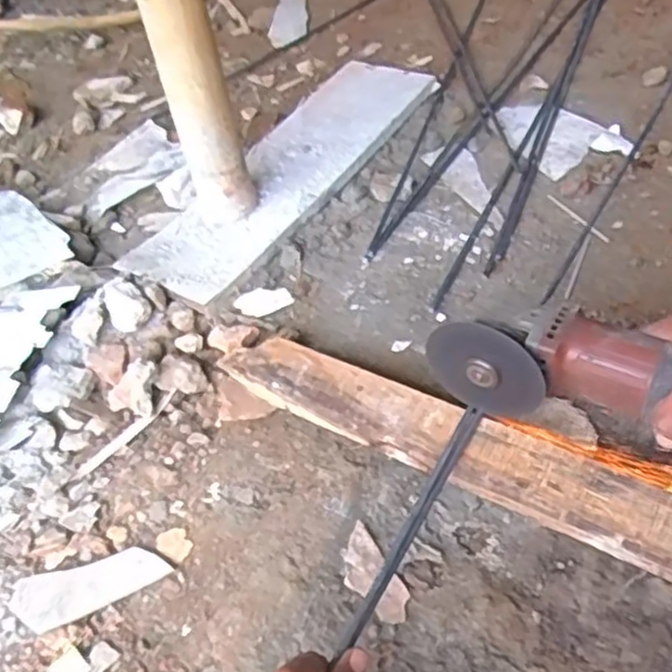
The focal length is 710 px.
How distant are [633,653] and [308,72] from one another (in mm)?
924

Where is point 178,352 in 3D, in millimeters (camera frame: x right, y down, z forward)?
(-168, 17, 754)

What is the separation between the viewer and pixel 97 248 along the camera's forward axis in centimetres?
88.6

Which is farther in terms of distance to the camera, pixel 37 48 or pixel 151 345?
pixel 37 48

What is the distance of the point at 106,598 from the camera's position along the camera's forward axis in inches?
22.66

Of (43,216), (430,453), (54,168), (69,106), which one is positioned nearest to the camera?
(430,453)

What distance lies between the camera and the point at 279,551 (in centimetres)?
58.4

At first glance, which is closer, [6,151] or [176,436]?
[176,436]

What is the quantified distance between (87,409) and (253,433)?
0.560 ft

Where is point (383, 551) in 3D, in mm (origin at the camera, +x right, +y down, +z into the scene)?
(39, 177, 583)

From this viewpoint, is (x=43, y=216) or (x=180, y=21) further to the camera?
(x=43, y=216)

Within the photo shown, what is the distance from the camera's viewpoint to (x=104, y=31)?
1240mm

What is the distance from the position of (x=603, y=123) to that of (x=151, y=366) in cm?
67.9

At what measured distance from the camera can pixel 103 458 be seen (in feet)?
2.185

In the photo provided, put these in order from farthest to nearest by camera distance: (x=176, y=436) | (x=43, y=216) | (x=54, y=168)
(x=54, y=168)
(x=43, y=216)
(x=176, y=436)

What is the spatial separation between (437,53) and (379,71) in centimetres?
11.9

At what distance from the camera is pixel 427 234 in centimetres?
85.5

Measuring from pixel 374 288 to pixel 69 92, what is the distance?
69.8 centimetres

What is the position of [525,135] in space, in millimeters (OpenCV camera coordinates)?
(257, -272, 964)

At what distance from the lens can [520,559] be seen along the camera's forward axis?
1.917 ft

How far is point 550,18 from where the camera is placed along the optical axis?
3.772 feet

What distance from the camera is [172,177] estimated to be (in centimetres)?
96.0

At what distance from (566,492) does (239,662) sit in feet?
0.911
